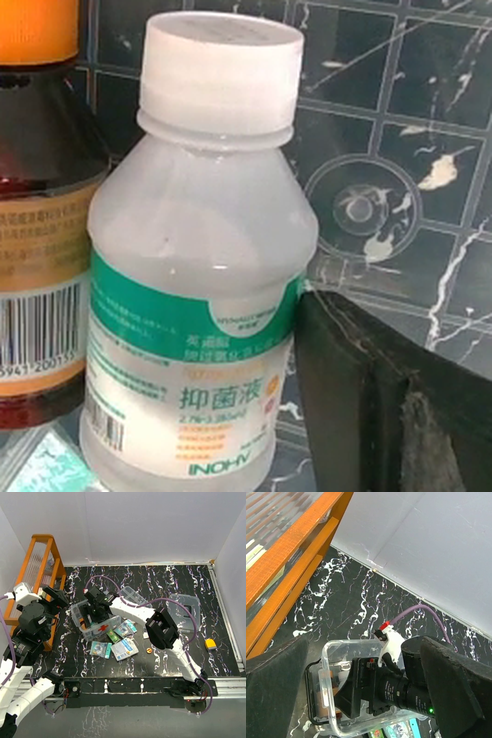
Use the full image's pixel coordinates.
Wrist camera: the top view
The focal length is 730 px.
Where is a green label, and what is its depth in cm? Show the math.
Position in the image: (171, 313)
Endpoints: (91, 301), (290, 327)
Span in pixels = sqrt((290 - 91)^2 + (327 - 301)^2) = 201 px
Actual span: about 3.9 cm
Depth = focal length * actual span / span in pixels = 730 * 3.9 / 201 = 14.2 cm
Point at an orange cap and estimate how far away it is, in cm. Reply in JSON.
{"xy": [5, 16], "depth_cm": 13.1}
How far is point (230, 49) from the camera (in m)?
0.120
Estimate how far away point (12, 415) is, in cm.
16.1
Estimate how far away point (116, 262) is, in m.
0.137
